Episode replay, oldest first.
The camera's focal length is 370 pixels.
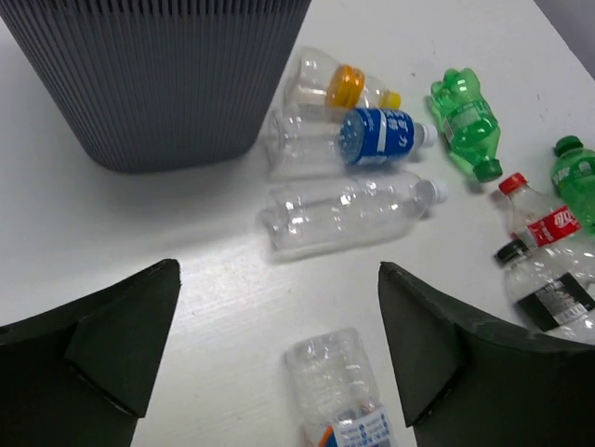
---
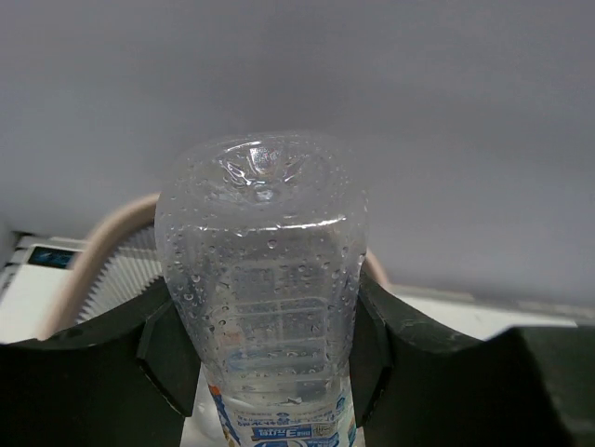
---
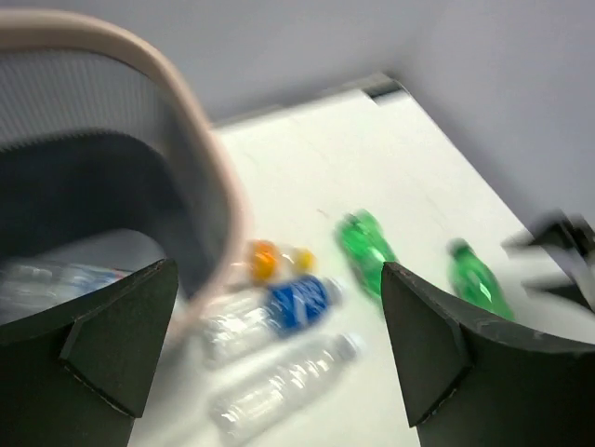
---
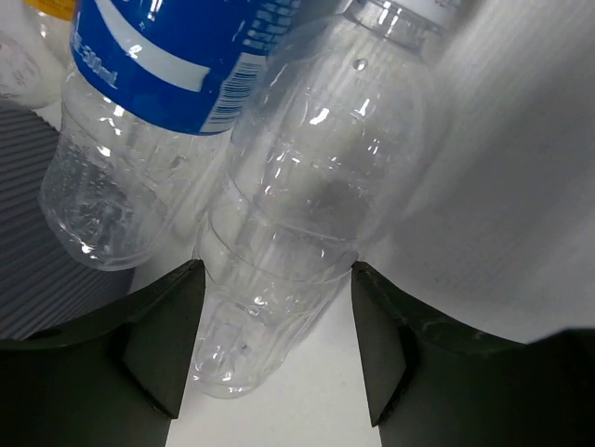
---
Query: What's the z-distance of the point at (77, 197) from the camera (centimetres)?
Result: 18.0 centimeters, roughly.
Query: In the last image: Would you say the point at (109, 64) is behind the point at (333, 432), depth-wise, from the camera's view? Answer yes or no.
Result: no
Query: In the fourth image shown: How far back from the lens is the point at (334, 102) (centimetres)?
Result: 14.5 centimeters, roughly.
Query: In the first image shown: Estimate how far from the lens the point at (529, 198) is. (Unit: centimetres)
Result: About 45.4 centimeters from the camera.
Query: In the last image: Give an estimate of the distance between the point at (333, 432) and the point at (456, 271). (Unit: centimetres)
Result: Around 16.4 centimeters.
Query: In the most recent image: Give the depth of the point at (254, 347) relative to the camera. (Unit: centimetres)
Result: Estimated at 22.3 centimeters.
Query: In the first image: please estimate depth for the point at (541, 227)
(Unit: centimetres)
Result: 43.4 centimeters or so.
